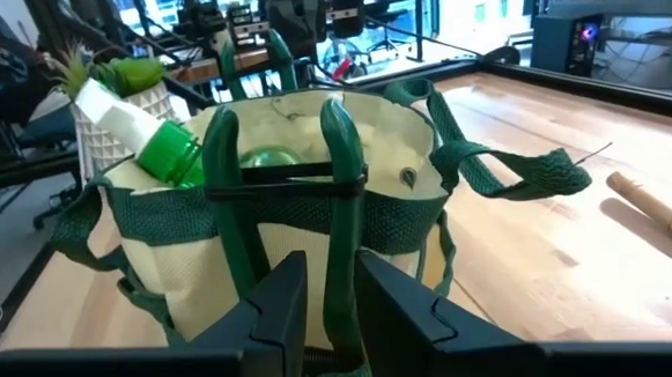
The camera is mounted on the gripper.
Q1. Teleop question: on the wrist feed, do I drive up or down to aim at the bag at x=177, y=283? Answer in JSON.
A1. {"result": "down"}

Q2. Which way should the end effector shift to line up with the bag at x=177, y=283, left or right? Answer in JSON.
A2. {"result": "left"}

Q3. If I wanted my jaws lined up with the wooden handle, how far would I slide sideways (centimetres)? Answer in JSON. Positive means left.
A3. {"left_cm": -26}

Q4. How much further along its pointing direction must the tool tip go to reach the level of the wooden handle (centimetres)? Answer in JSON.
A4. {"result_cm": 20}

